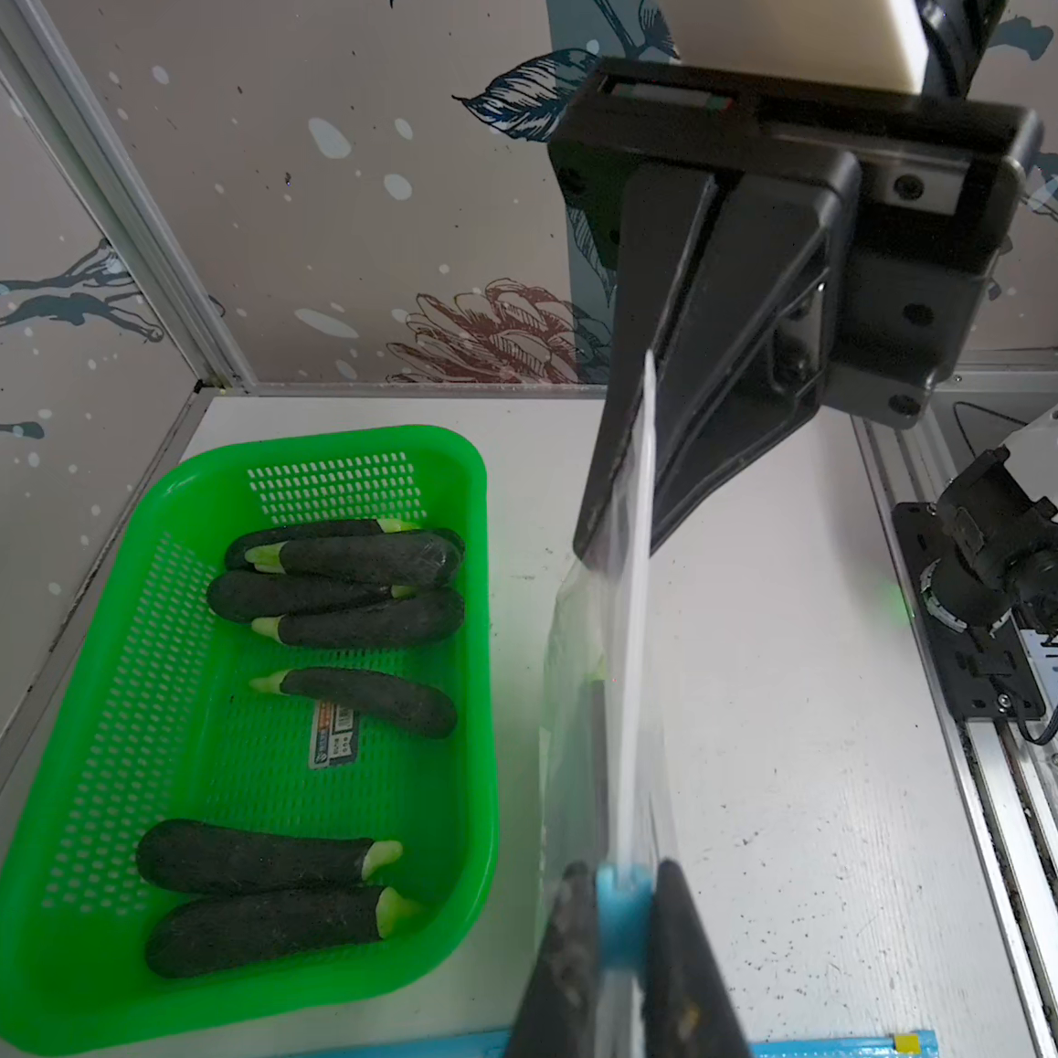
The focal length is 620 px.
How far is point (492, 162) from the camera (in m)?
0.538
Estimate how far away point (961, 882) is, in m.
0.419
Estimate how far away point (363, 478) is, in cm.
53.0
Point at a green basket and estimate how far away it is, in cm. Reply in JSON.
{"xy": [170, 744], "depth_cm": 43.9}
